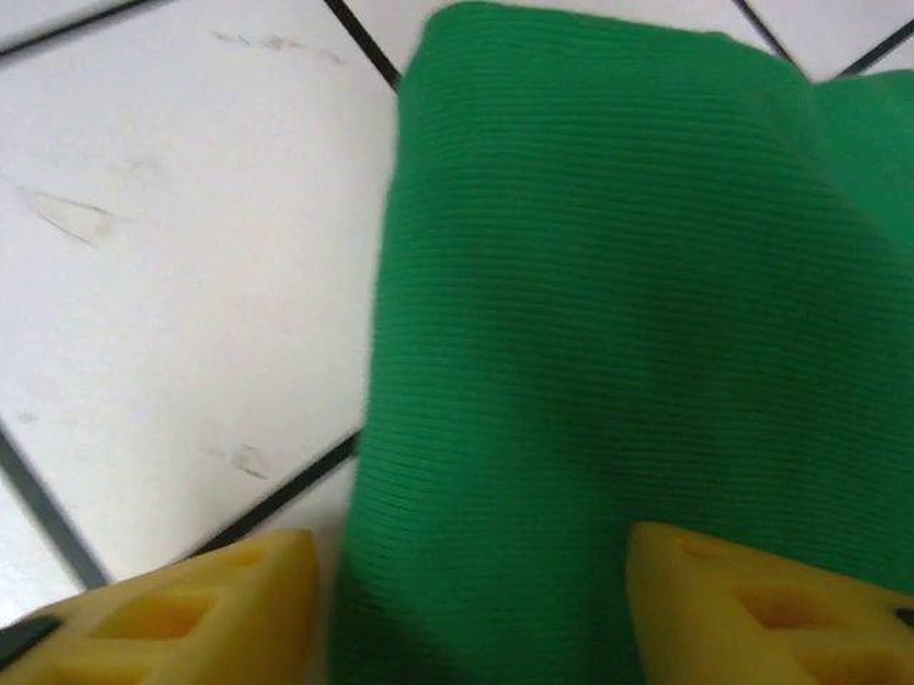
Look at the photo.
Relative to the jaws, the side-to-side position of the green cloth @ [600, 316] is 0.8 inches to the right.
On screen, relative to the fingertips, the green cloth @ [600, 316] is higher.
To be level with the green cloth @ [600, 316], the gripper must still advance 0.7 inches.
